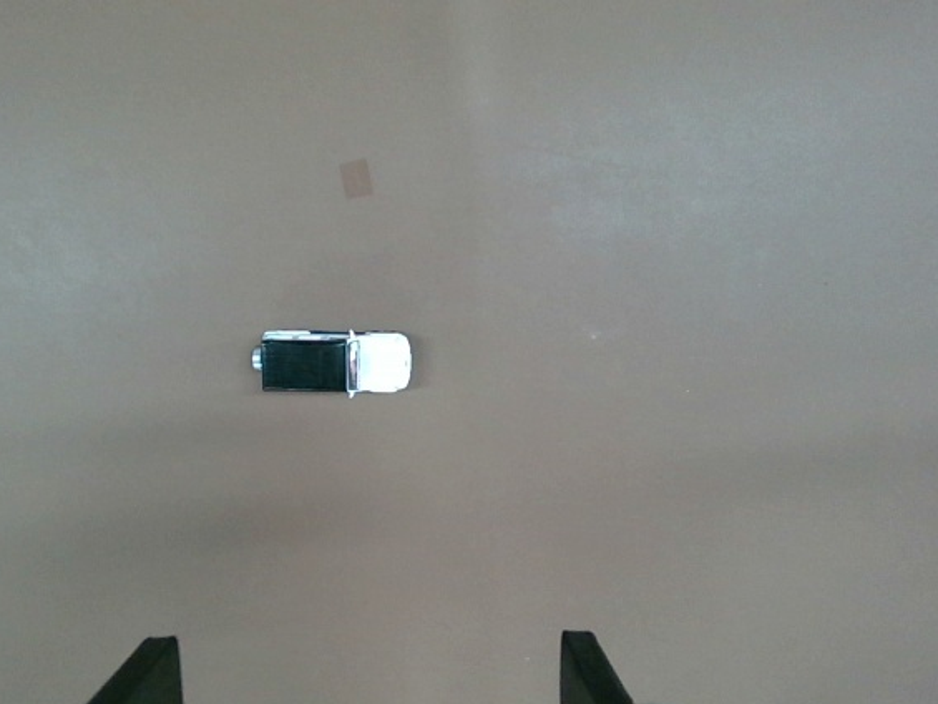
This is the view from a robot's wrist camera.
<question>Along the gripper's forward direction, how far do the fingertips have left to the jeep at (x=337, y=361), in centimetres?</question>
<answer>37.9</answer>
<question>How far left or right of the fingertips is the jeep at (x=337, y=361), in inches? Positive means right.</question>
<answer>-2.2</answer>
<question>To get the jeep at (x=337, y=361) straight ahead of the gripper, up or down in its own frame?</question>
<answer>up</answer>
